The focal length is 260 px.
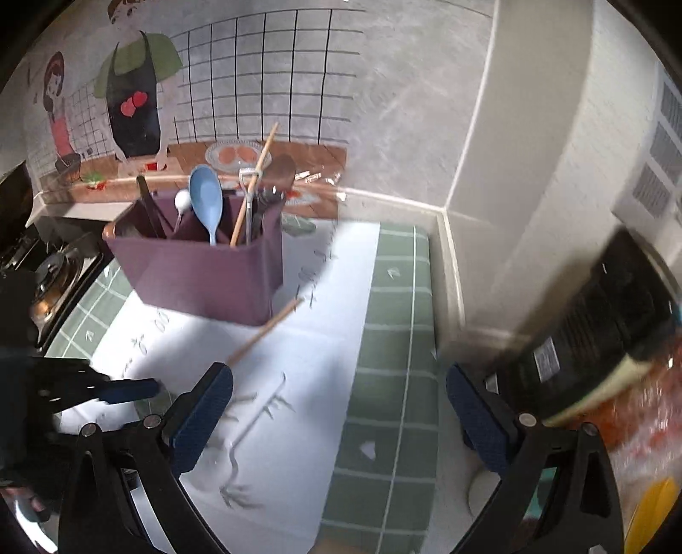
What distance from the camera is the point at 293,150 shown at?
317 millimetres

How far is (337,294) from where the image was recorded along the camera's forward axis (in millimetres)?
291

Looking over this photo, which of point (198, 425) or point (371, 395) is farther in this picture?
point (371, 395)

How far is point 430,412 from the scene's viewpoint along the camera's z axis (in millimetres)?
197

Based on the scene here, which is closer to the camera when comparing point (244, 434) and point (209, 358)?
point (244, 434)

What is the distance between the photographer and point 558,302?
161mm

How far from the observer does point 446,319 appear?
9.21 inches

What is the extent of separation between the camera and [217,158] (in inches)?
13.33

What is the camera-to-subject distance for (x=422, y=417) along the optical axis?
194 millimetres

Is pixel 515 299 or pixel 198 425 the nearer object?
pixel 198 425

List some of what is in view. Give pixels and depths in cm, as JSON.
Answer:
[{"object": "purple utensil holder", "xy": [204, 272], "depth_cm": 20.2}, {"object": "blue spoon", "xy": [206, 200], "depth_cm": 22.4}, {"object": "metal fork", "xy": [249, 207], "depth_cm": 22.6}, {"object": "wooden chopstick", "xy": [254, 179], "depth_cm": 21.9}]

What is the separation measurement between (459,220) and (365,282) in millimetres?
135

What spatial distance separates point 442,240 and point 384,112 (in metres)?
0.173

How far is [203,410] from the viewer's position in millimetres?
73

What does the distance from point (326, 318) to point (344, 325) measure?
2.0 centimetres

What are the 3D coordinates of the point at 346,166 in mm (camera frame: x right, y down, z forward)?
(8, -164, 323)

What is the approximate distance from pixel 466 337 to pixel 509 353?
0.051 meters

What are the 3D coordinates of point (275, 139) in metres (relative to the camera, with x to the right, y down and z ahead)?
(-0.088, -0.203, 0.308)
